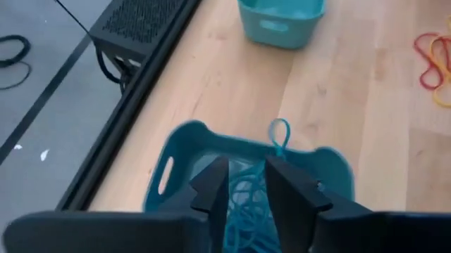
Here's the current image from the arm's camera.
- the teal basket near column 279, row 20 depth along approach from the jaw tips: 7.3 inches
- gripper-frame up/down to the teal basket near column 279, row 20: 3.3 inches up
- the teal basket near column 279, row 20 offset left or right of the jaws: 1.9 inches right
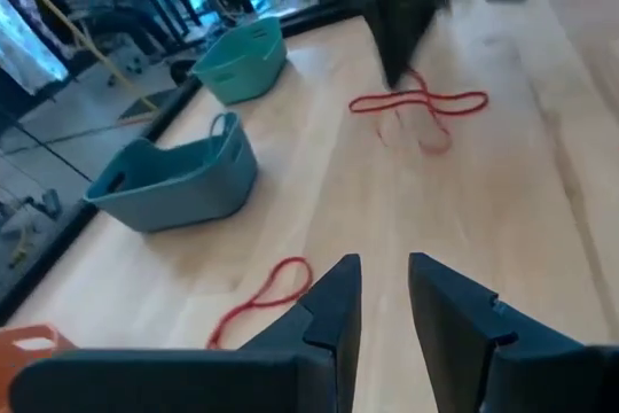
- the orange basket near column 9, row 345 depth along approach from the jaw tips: 4.2 inches
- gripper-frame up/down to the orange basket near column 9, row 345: 4.6 inches down
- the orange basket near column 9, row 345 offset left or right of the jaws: 9.5 inches left
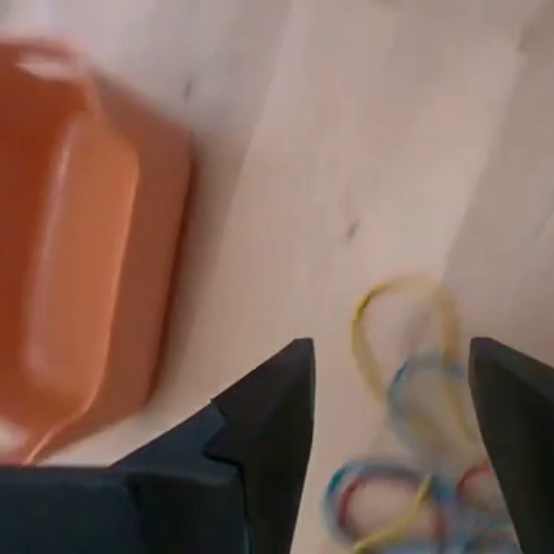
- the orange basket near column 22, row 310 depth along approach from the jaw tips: 4.9 inches
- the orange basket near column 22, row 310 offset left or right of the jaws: 6.6 inches left
